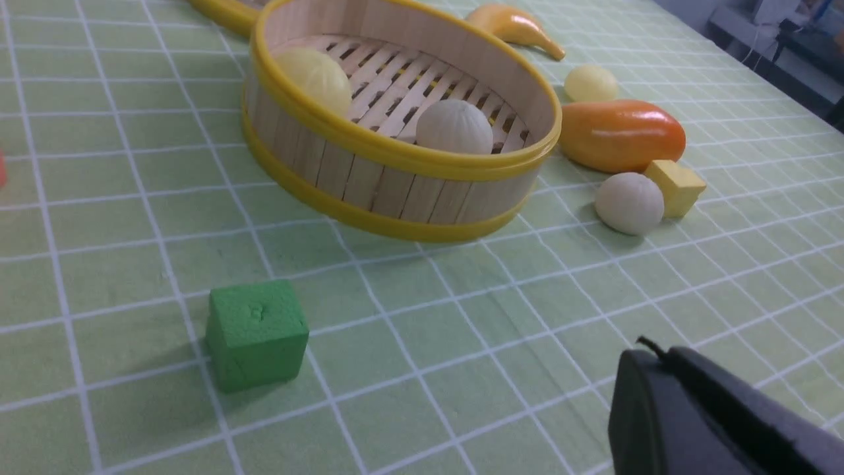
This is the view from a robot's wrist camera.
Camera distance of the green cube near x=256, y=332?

~25.0 cm

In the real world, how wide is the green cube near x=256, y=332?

~4.5 cm

